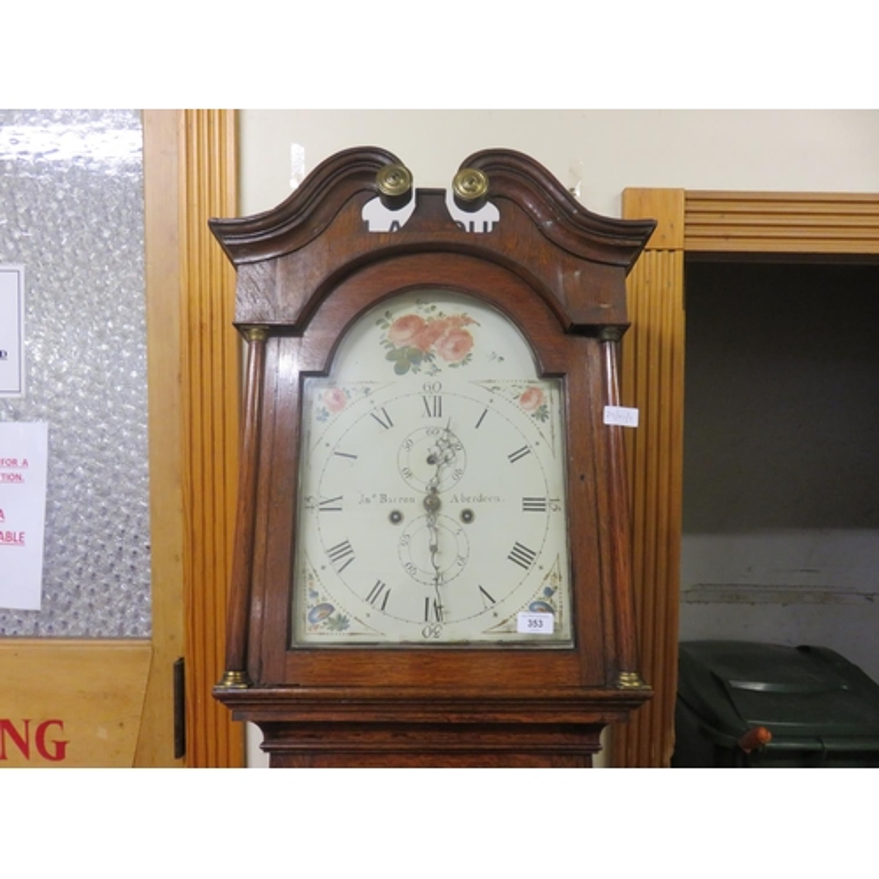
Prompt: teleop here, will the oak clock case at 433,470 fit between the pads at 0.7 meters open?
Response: Yep.

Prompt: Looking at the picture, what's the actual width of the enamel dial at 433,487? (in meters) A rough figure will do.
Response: 0.32 meters.

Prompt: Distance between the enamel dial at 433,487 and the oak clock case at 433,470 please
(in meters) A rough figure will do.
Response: 0.02 meters.

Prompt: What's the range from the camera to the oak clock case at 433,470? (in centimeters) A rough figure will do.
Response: 109 centimeters.

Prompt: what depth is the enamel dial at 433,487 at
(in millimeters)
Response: 1083 millimeters.

